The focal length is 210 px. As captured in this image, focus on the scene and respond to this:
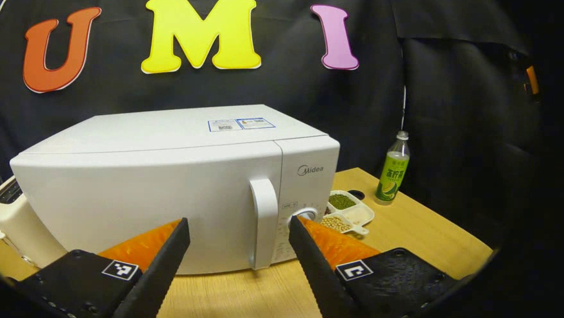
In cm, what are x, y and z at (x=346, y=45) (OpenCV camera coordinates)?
(25.6, -44.6, 60.9)

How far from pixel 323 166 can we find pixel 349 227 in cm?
24.4

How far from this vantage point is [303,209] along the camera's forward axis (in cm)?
24.0

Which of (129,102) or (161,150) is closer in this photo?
(161,150)

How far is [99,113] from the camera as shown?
0.364 m

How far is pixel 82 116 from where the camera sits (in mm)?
337

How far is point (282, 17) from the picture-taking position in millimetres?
511

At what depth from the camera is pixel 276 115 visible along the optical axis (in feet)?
1.033

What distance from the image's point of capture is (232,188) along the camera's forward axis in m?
0.187

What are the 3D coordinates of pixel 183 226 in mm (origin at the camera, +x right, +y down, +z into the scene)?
(-69, 59, 131)

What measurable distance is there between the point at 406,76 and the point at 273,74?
0.595m

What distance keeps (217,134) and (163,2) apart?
1.731 feet

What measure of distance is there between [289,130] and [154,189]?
0.163 metres

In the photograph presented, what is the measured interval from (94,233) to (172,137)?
17.0 centimetres

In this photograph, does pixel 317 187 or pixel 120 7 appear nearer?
pixel 317 187

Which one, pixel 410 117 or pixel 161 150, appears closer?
pixel 161 150

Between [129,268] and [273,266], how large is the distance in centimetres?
28.4

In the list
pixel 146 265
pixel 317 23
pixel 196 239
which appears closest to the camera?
pixel 146 265

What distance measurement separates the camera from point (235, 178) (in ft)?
0.603

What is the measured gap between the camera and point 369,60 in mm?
649

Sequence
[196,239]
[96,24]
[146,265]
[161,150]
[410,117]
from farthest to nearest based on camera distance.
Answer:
1. [410,117]
2. [96,24]
3. [196,239]
4. [161,150]
5. [146,265]

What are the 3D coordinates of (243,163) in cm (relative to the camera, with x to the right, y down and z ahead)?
(-3.4, 0.5, 18.1)

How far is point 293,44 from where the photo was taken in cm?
55.2
